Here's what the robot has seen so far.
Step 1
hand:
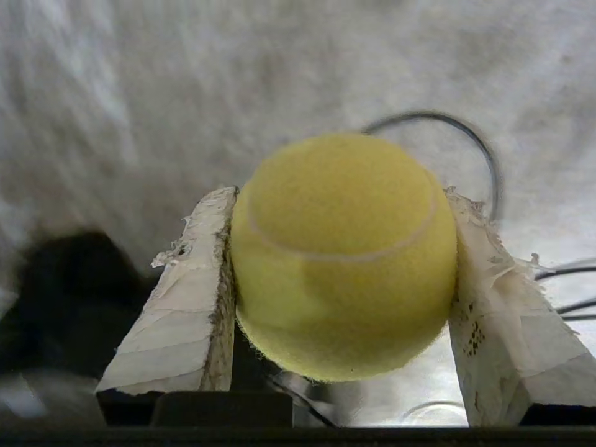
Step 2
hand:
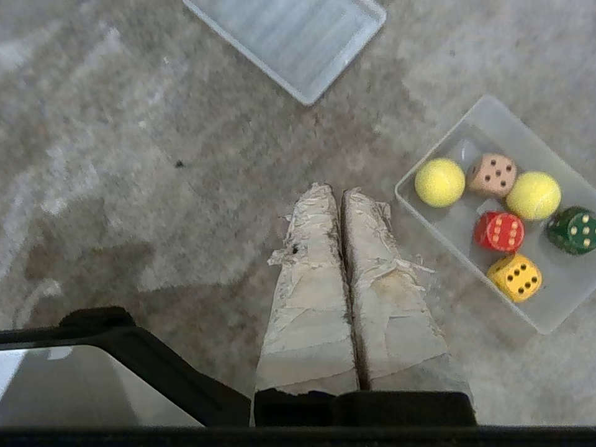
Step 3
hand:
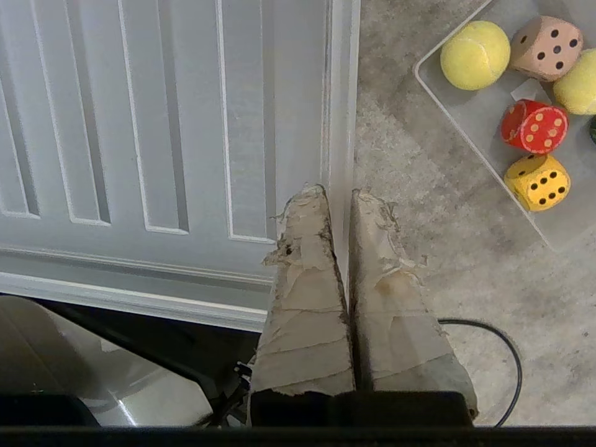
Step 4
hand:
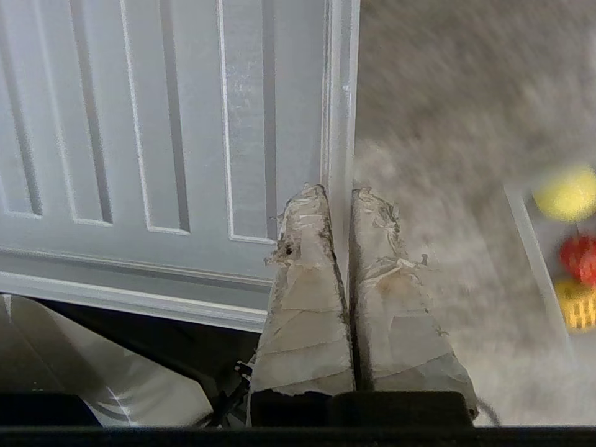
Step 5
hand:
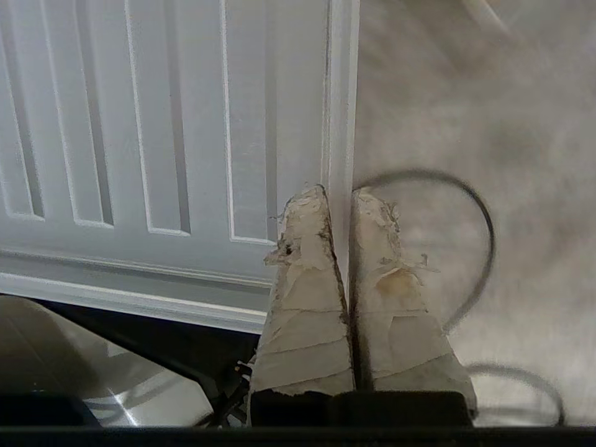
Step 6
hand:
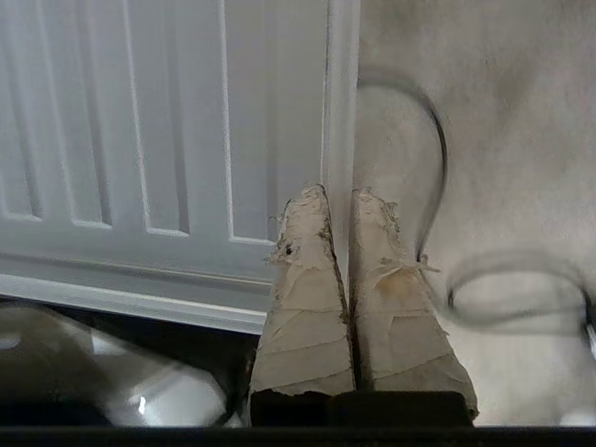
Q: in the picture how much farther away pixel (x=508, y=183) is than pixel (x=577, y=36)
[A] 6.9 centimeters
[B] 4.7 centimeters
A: [A]
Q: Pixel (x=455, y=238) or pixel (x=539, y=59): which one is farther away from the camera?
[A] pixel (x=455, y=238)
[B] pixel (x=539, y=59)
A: [A]
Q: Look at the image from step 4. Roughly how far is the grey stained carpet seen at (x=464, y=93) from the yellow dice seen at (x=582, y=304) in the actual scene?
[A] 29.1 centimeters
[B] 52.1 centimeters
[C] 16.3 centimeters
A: [A]
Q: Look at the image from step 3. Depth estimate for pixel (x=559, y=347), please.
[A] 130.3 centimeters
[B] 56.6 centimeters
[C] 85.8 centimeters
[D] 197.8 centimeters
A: [B]
